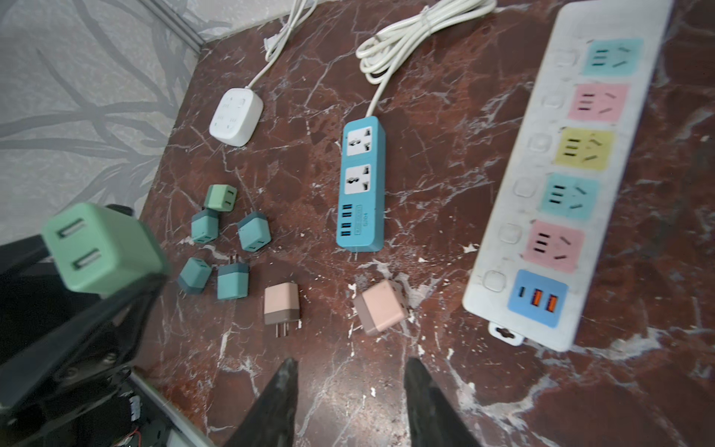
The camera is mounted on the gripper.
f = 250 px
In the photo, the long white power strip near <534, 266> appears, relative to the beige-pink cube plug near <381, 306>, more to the right.
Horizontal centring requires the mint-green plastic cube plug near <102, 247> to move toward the right.
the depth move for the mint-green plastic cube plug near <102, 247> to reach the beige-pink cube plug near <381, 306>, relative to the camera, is farther
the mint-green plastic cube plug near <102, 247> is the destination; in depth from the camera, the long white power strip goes closer
